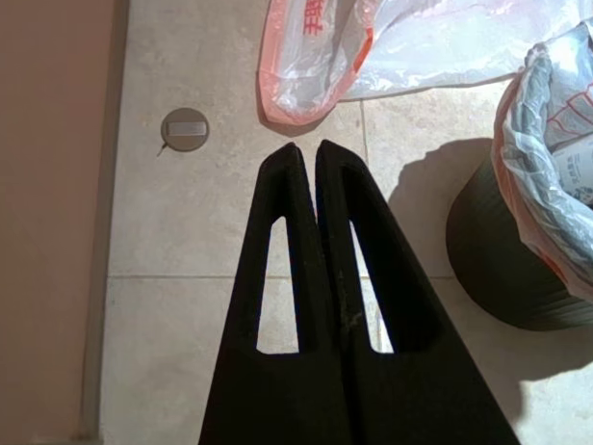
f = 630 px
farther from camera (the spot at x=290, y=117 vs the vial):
Can't see any vial.
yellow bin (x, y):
Not found.
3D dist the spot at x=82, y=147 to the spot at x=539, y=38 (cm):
59.6
